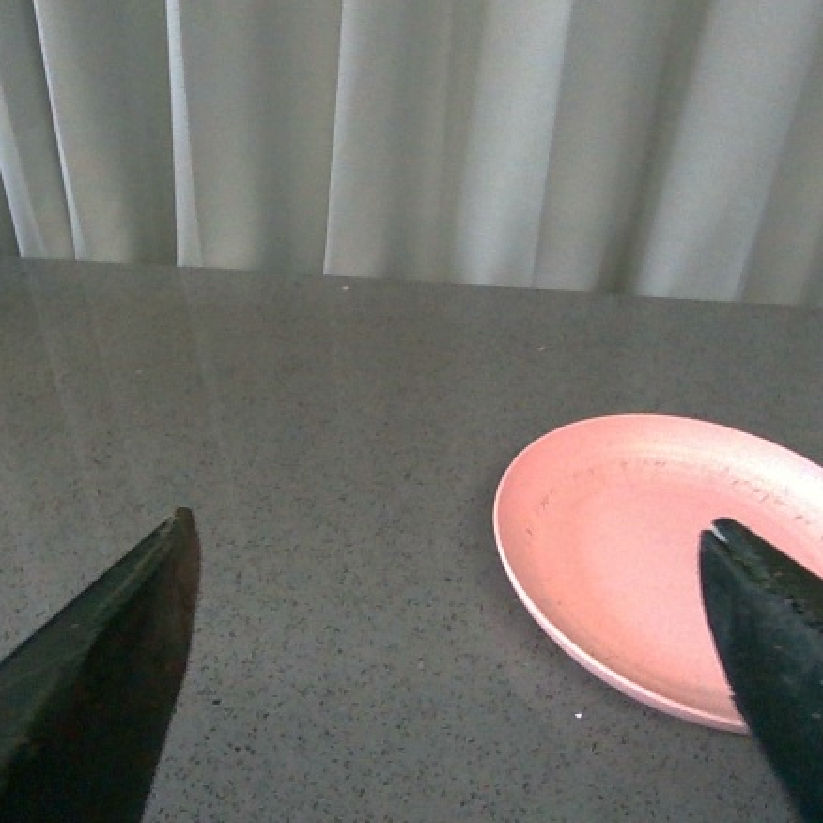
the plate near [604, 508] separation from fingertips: 0.382 m
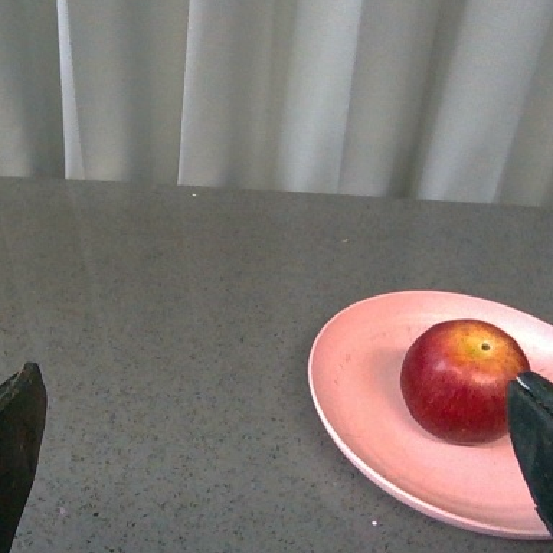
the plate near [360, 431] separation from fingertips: 0.320 m
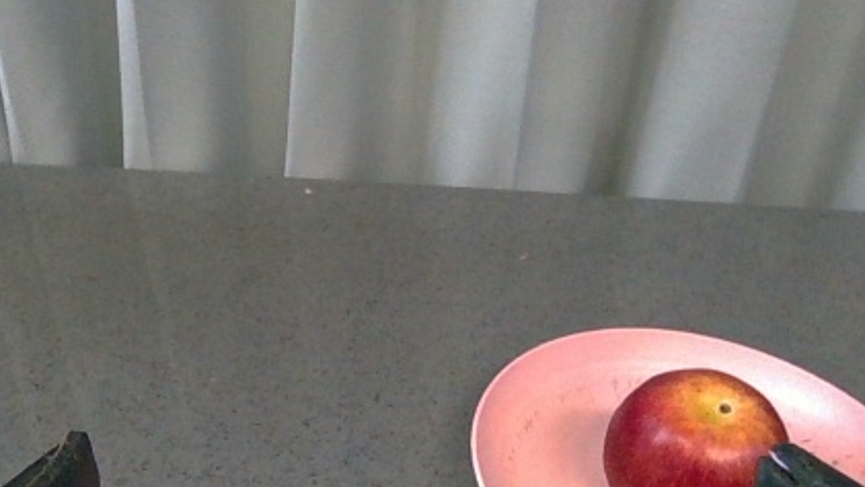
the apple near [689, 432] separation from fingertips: 0.291 m
